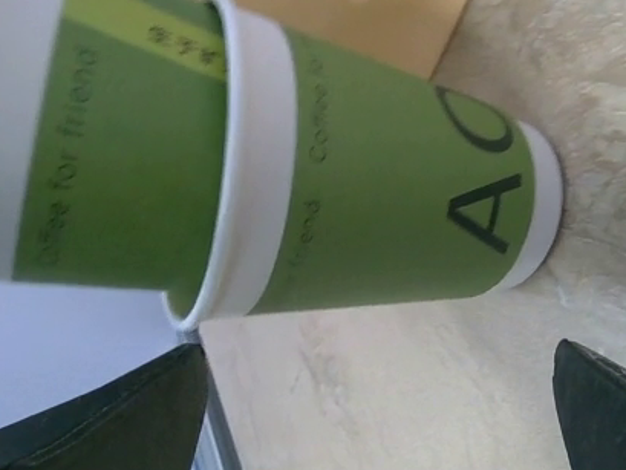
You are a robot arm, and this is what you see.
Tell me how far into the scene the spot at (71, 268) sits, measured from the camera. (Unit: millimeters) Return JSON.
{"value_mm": 135}

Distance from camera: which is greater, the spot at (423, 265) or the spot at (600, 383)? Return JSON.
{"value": "spot at (423, 265)"}

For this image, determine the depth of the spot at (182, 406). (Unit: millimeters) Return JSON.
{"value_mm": 132}

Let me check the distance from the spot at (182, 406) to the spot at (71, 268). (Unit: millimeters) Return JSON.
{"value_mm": 38}

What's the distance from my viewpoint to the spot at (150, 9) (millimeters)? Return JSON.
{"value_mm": 133}

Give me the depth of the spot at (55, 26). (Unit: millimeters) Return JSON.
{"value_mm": 120}

